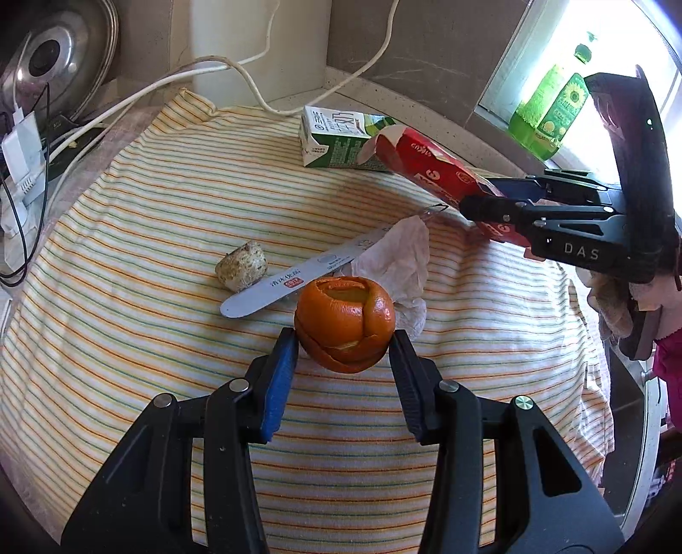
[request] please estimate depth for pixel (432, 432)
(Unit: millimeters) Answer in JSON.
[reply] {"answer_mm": 61}
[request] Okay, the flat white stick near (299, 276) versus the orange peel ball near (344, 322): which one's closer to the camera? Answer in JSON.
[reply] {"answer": "orange peel ball"}
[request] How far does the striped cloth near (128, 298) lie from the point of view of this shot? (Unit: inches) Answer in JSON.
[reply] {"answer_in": 5.0}
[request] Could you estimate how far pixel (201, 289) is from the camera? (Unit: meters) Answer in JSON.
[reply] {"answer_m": 0.146}
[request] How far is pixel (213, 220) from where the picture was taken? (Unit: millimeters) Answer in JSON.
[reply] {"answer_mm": 178}
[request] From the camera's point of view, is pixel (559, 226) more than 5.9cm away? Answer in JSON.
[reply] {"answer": true}
